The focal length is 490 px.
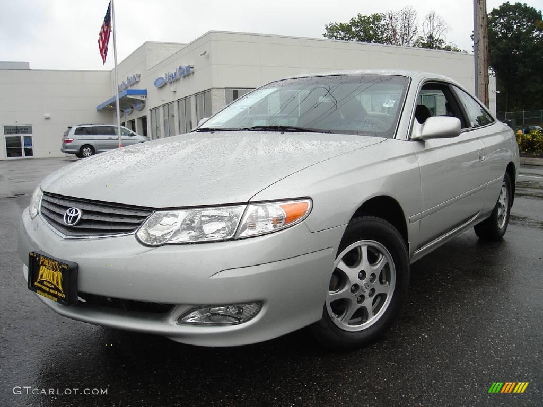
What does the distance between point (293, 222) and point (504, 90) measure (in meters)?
66.2

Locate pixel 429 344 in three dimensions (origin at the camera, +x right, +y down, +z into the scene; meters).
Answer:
(0.83, 0.74, 2.60)

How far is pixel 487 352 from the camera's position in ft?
8.18

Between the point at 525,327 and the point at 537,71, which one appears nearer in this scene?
the point at 525,327

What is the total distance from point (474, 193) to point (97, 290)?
9.28 feet

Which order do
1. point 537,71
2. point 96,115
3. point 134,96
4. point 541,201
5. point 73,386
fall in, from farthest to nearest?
point 537,71
point 96,115
point 134,96
point 541,201
point 73,386

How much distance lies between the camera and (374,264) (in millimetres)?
2568

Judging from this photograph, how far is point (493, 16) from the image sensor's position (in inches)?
2434

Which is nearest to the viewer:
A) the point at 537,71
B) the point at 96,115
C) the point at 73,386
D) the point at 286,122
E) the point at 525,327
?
the point at 73,386

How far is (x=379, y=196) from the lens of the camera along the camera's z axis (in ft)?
8.40

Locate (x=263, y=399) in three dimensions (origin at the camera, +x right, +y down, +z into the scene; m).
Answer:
(-0.03, 0.83, 2.09)

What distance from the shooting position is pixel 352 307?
246 cm

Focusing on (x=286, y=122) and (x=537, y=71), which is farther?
(x=537, y=71)

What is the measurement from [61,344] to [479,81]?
12323 millimetres

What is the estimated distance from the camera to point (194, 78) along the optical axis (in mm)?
26109

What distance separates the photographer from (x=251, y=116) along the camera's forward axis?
141 inches

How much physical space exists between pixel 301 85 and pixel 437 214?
1.38m

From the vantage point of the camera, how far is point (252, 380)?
2.25 meters

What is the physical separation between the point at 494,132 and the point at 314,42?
23710mm

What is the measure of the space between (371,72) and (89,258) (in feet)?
7.94

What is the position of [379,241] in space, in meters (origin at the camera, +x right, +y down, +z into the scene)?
(0.56, 0.20, 2.55)

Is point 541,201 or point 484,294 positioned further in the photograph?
point 541,201

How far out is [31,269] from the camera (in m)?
2.33
